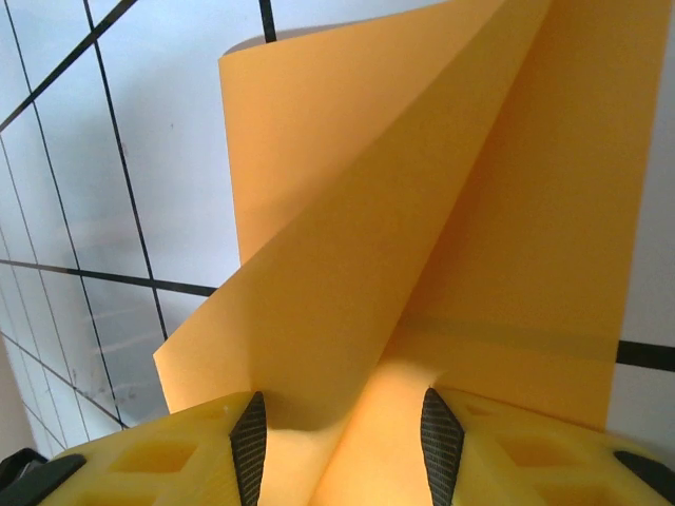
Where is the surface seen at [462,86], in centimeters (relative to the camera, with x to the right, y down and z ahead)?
(2.1, -2.9, 7.1)

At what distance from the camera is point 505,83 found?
0.067 m

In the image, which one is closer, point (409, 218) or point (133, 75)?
point (409, 218)

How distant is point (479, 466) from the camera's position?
6.1cm

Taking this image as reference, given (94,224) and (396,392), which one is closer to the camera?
(396,392)

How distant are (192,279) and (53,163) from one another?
144 millimetres

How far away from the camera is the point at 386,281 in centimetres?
8.6

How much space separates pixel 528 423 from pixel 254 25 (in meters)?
0.105

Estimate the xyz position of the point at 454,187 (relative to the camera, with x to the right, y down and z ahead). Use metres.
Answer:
(0.021, -0.013, 0.076)

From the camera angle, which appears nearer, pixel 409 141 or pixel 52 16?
pixel 409 141

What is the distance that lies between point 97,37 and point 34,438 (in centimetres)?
64.4

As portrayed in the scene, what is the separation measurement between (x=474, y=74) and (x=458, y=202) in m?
0.022

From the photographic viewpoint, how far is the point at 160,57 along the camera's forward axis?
0.133 meters

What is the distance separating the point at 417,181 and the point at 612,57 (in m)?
0.034

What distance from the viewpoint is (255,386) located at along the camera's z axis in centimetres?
10.2

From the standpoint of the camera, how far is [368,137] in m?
0.084

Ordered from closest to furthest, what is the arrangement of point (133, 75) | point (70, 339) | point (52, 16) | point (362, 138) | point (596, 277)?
point (596, 277), point (362, 138), point (133, 75), point (52, 16), point (70, 339)

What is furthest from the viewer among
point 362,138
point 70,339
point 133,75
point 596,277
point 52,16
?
point 70,339

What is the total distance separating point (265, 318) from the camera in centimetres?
9.6

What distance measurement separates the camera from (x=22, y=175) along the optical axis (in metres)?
0.281

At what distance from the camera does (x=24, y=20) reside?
205 mm

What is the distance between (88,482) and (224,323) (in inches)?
1.86

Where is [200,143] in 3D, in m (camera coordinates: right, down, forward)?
(-0.042, -0.035, 0.129)
